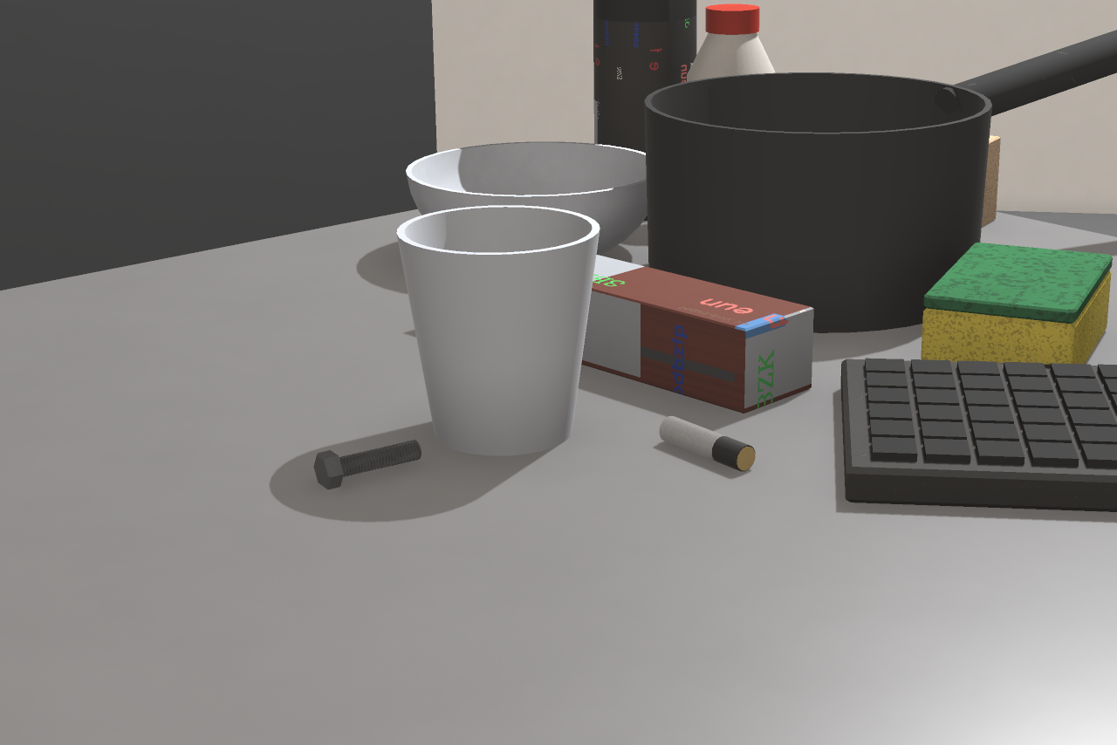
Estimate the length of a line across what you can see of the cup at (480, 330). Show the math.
Physical span ≈ 6.6 cm
Edge pixels: (415, 330), (585, 330)
Apparent span = 585 − 415 = 170 px
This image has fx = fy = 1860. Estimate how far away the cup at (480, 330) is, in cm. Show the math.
Distance = focal length × physical span ÷ apparent span = 1860 × 6.6 ÷ 170 = 72.2 cm
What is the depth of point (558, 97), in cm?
462.6
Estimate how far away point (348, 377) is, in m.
0.820
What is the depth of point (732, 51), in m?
1.025
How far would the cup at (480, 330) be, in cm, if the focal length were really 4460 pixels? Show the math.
Distance = focal length × physical span ÷ apparent span = 4460 × 6.6 ÷ 170 = 173.2 cm
